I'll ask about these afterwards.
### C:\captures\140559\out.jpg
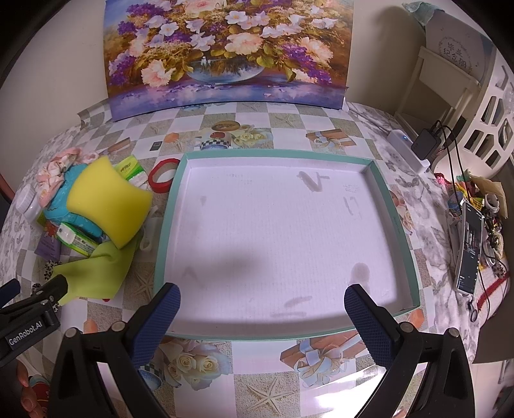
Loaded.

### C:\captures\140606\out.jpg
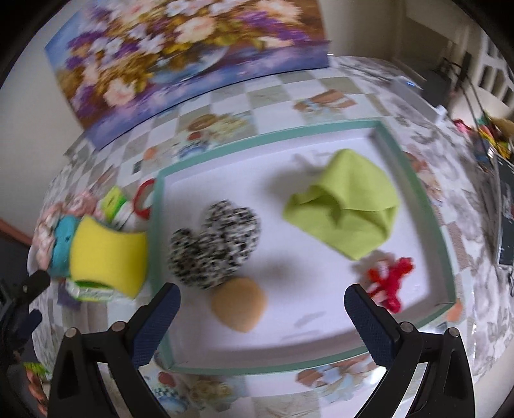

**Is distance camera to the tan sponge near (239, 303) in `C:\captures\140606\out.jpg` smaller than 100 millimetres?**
No

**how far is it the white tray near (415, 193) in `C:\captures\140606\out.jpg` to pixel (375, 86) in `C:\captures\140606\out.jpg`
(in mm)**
Around 252 millimetres

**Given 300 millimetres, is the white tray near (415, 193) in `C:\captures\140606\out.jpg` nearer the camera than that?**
Yes

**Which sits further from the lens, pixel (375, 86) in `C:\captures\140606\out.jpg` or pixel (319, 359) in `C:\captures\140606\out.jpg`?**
Pixel (375, 86) in `C:\captures\140606\out.jpg`

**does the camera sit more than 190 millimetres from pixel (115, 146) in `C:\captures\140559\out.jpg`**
Yes

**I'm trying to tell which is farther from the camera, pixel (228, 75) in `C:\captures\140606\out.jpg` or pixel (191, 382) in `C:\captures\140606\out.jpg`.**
Pixel (228, 75) in `C:\captures\140606\out.jpg`

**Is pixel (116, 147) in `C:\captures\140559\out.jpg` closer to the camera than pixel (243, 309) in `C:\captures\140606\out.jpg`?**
No

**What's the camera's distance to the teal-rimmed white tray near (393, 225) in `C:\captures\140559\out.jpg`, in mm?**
Around 229 millimetres

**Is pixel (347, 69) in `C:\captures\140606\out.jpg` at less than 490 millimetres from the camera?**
Yes

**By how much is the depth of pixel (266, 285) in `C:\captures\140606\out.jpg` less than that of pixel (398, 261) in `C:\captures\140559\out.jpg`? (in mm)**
33 millimetres

